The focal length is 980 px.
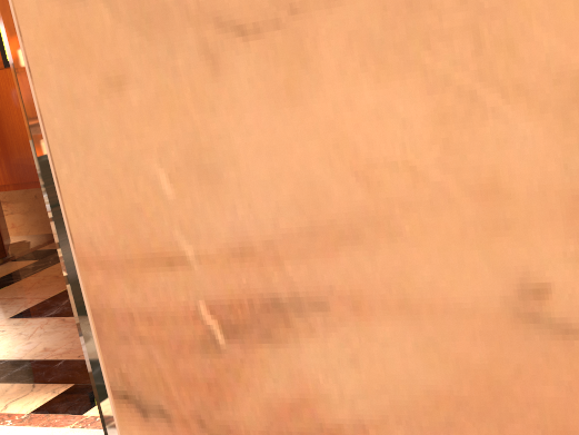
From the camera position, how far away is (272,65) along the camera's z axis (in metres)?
0.25

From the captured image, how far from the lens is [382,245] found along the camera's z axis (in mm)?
251

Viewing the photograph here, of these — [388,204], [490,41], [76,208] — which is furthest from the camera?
[76,208]

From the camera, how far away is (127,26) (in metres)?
0.27

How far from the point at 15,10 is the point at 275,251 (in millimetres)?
102

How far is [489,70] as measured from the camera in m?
0.23

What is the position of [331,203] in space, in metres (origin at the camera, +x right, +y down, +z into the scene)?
(0.01, 0.00, 0.25)

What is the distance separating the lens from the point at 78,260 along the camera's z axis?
0.98 feet

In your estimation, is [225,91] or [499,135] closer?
[499,135]

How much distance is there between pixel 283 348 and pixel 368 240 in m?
0.04

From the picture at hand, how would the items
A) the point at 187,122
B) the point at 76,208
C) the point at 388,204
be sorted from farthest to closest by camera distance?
the point at 76,208 > the point at 187,122 > the point at 388,204

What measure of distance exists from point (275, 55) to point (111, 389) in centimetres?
12

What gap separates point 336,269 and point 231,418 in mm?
61

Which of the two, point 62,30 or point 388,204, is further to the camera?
point 62,30

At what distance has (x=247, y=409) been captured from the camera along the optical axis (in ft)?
0.94

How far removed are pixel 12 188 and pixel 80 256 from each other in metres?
6.77

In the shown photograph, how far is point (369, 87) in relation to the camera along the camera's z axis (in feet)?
0.79

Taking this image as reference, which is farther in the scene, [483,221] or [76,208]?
[76,208]

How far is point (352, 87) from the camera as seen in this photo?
24cm

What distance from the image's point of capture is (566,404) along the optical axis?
0.24 meters

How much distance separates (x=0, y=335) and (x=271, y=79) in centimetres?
445

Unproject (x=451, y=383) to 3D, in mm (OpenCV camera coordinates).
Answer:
(42, 43, 252)

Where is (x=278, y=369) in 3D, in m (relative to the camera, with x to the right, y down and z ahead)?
(0.00, 0.04, 0.28)
